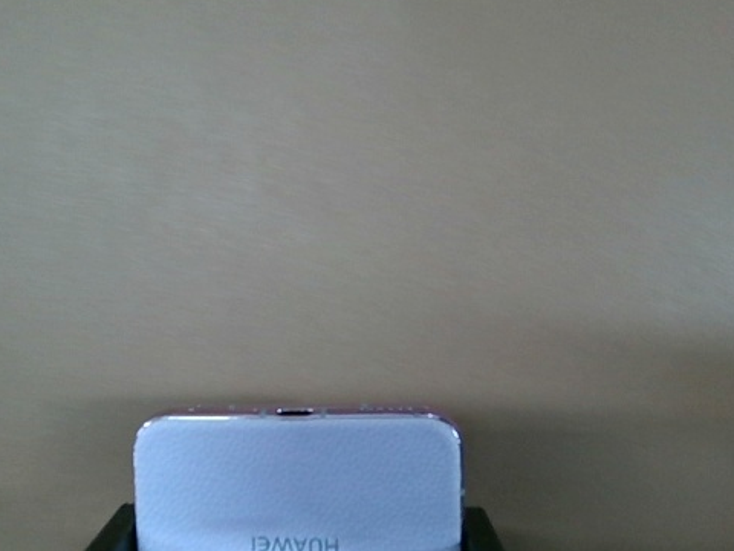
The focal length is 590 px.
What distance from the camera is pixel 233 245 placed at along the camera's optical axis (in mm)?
186

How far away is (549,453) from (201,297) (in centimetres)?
12.2

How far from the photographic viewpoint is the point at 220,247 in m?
0.186

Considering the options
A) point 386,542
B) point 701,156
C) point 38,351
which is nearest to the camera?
point 386,542

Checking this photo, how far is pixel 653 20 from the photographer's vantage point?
202mm

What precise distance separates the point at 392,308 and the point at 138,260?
8.1 cm

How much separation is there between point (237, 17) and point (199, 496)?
14.5cm

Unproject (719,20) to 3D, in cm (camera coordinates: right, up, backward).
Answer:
(11.6, 8.4, -20.3)

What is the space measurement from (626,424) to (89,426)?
172 millimetres

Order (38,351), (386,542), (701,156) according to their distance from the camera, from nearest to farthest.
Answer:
(386,542)
(38,351)
(701,156)

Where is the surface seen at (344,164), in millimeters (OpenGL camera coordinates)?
(-7, 35, -190)

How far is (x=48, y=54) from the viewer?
0.603ft

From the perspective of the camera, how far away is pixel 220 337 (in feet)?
0.605

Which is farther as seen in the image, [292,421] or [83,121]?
[83,121]

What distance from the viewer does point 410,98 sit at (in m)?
0.193

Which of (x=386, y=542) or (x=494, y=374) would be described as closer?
(x=386, y=542)

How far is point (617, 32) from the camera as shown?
0.200 meters

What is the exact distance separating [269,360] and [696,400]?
14.0 cm

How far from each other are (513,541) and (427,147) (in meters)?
0.129

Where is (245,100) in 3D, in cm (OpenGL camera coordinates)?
(-3.9, 5.5, -18.9)

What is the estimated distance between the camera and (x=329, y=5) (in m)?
0.192

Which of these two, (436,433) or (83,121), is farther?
(83,121)

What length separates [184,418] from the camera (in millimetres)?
128
